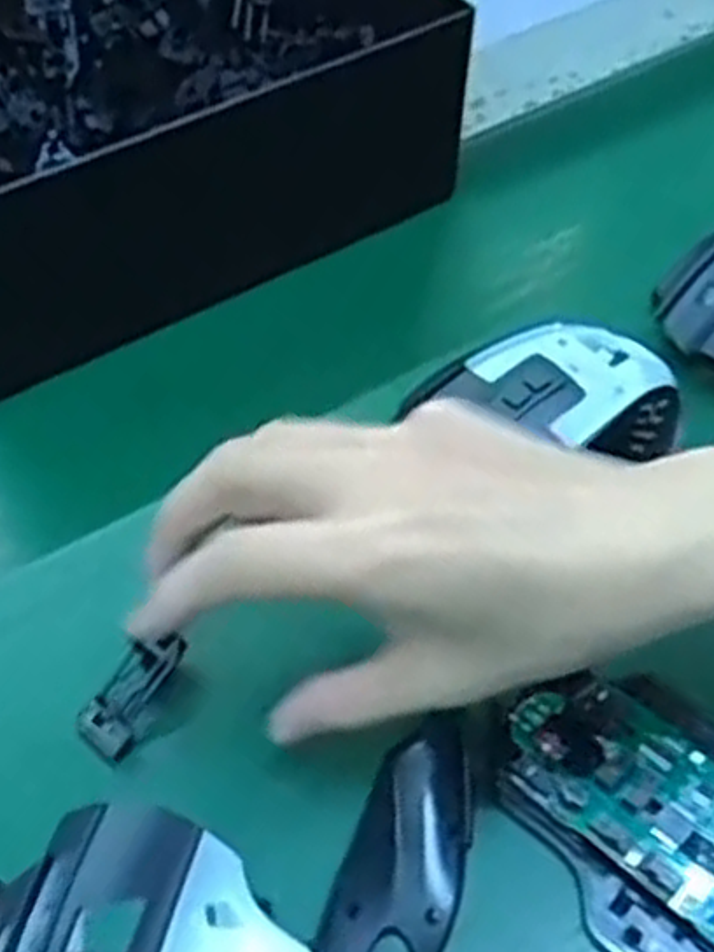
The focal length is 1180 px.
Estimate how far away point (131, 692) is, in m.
0.360
